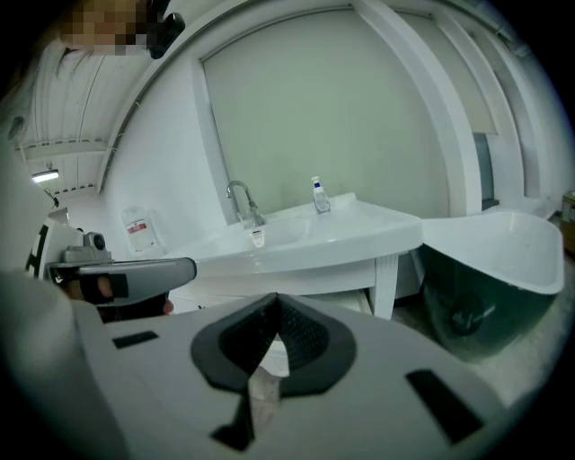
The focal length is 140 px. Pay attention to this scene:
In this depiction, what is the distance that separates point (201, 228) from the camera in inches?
35.31

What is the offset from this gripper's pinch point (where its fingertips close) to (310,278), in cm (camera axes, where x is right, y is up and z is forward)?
(6.4, -5.1, 17.4)

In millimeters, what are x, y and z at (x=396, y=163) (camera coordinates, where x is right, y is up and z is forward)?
(656, 384, 608)

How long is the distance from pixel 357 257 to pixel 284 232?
41.0 centimetres

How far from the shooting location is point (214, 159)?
79.0cm

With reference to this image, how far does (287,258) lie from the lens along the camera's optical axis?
237 mm

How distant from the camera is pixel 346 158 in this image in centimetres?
68.2

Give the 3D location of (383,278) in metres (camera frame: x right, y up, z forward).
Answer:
(0.205, -0.100, 0.235)

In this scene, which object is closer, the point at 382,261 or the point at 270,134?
the point at 382,261

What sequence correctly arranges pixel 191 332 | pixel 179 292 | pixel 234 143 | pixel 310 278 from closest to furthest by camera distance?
pixel 191 332
pixel 310 278
pixel 179 292
pixel 234 143

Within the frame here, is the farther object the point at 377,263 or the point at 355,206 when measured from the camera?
the point at 355,206

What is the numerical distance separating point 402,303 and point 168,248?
6.609 feet

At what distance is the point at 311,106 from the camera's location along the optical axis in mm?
634

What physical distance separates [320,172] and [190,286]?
83.6 cm

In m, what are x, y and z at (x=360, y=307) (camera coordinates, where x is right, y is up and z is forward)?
(0.209, -0.213, 0.311)

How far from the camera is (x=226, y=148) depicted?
0.835 metres

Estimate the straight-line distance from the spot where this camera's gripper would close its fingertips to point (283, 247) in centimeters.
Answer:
13.8

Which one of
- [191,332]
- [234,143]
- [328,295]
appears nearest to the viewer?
[191,332]

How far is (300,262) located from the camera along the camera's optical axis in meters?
0.233

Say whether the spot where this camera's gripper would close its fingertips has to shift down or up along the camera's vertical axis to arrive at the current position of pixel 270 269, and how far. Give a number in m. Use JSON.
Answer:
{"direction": "down", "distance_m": 0.024}

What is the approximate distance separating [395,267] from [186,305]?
0.761 metres

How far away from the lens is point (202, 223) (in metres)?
0.881

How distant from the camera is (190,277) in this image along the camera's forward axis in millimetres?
110

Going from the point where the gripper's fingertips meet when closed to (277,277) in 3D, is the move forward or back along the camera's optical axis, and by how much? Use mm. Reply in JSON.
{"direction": "forward", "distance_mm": 193}

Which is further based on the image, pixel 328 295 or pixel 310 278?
pixel 328 295

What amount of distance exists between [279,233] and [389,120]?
0.914 metres

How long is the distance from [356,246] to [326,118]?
817 millimetres
